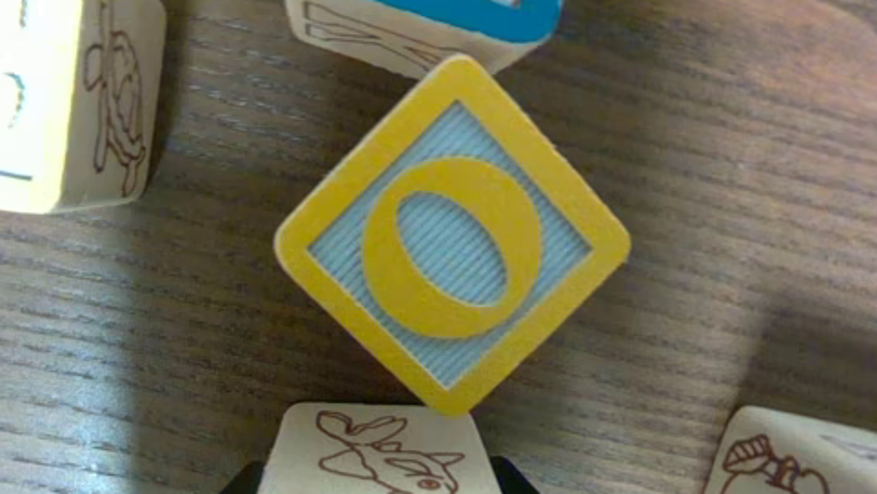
Do you know how wide the yellow-faced block at <454, 240> is?
Answer: Around 29 mm.
What's the camera's distance to the yellow-faced block at <454, 240>?
Answer: Around 64 mm.
